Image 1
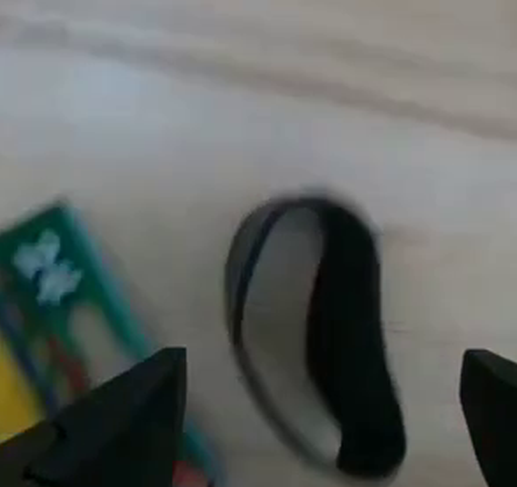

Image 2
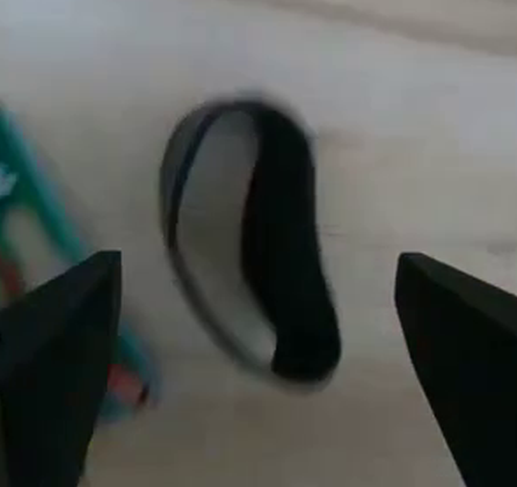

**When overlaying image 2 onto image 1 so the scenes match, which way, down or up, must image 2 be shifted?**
down

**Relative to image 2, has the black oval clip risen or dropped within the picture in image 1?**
dropped

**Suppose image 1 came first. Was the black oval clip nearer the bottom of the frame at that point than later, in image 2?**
yes

